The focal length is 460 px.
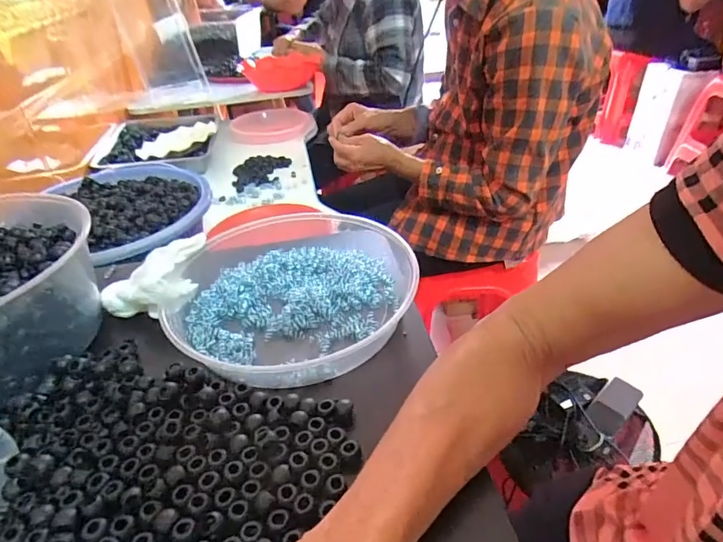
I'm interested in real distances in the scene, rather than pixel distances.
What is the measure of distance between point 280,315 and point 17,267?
9.39 inches

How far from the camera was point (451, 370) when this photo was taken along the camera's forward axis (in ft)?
0.995

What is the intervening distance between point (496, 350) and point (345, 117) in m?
0.732

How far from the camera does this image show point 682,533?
24.4 centimetres

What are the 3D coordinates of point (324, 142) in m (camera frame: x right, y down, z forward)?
(-0.122, -0.423, 1.524)

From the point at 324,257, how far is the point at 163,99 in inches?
47.13

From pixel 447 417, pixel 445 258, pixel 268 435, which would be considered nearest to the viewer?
pixel 447 417

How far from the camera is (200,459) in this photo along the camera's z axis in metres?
0.306

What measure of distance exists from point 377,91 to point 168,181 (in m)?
0.924

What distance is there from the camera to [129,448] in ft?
1.041

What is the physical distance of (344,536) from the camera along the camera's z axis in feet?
0.726

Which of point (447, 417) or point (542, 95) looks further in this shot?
point (542, 95)

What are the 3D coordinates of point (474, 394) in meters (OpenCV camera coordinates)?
(0.071, 0.077, 0.290)

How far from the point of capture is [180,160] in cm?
97.2

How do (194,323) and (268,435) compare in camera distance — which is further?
(194,323)

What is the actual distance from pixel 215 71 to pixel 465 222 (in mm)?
1249

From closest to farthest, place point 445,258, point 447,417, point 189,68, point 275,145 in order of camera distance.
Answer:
point 447,417, point 445,258, point 275,145, point 189,68

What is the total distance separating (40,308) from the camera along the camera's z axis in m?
0.357

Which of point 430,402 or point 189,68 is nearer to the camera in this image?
point 430,402

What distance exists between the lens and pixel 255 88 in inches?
51.71

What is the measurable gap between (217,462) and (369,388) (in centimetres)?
12.8

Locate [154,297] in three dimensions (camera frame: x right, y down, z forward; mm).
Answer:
(-185, 24, 416)

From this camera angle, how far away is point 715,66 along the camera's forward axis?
7.135 ft
